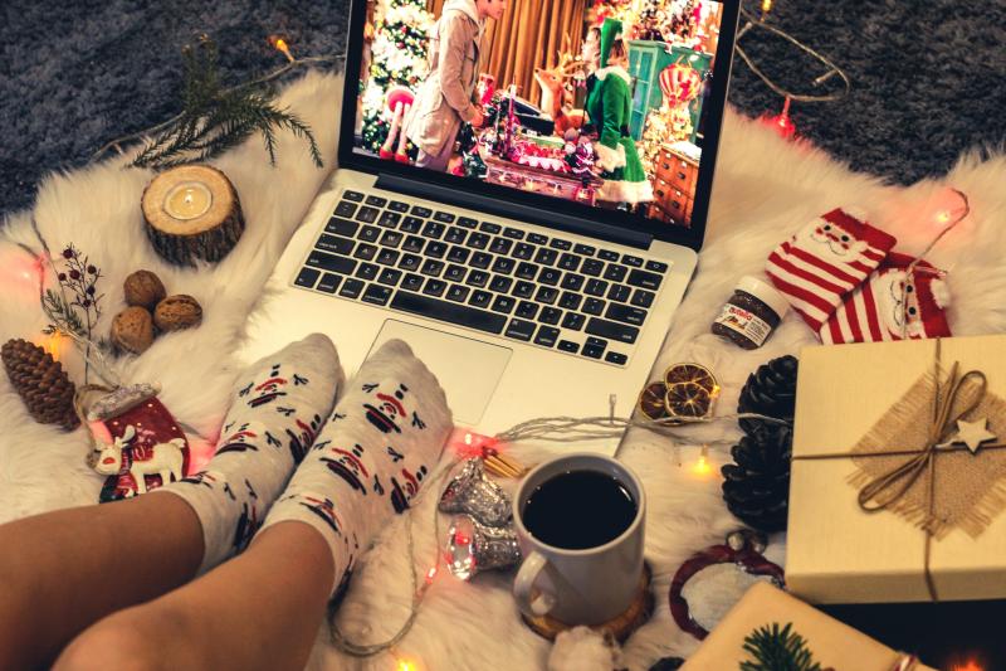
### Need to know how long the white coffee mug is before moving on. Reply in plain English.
around 0.4 feet

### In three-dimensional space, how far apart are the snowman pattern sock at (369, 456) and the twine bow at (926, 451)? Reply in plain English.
It's about 1.3 feet.

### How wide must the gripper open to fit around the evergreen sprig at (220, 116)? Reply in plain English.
roughly 0.3 feet

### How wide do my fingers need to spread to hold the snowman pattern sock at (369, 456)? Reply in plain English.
It measures about 0.3 feet.

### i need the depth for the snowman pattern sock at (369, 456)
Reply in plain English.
Its depth is about 4.4 feet.

